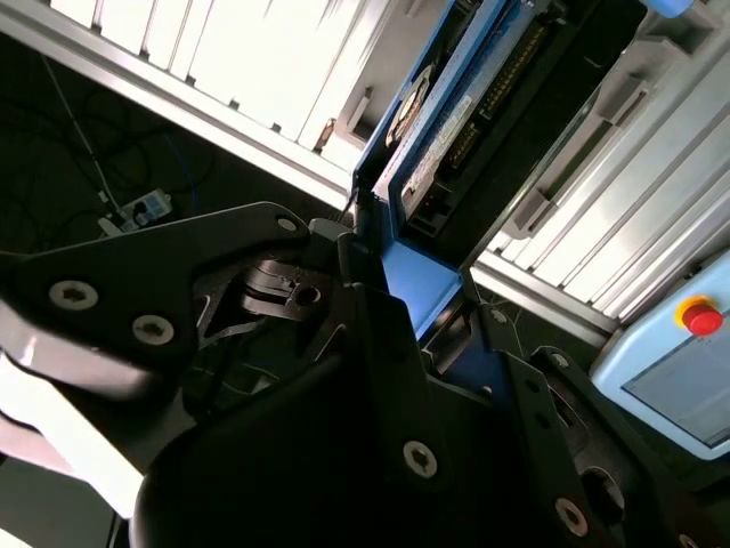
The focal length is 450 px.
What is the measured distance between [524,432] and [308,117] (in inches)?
13.85

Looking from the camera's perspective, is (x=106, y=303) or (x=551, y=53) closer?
(x=106, y=303)

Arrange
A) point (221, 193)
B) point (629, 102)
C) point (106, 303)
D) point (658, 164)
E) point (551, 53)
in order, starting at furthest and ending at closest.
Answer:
point (221, 193) > point (658, 164) > point (629, 102) > point (551, 53) > point (106, 303)

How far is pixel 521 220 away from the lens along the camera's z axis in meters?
0.400

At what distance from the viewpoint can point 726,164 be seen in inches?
15.42

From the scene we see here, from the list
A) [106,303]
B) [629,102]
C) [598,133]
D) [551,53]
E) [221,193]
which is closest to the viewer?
[106,303]

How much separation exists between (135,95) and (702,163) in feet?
1.619

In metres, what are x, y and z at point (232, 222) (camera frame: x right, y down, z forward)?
(-0.029, -0.011, 0.101)

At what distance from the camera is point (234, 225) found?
10.0cm

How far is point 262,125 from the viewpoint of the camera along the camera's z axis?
0.391 metres

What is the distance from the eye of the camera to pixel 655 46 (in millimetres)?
318

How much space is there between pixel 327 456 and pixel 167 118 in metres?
0.395

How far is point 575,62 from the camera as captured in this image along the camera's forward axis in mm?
110

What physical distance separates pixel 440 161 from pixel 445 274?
0.104ft

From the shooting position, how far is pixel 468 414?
8.8 cm

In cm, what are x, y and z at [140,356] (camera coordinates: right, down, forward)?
(-3.1, 1.2, 6.3)

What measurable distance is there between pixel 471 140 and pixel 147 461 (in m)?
0.105

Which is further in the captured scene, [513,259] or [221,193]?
[221,193]

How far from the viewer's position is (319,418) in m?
0.072

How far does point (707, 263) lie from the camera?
419 millimetres

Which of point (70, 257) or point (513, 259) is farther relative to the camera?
point (513, 259)

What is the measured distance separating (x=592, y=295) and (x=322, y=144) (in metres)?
0.311

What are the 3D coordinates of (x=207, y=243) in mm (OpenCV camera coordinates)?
(-31, -6, 91)
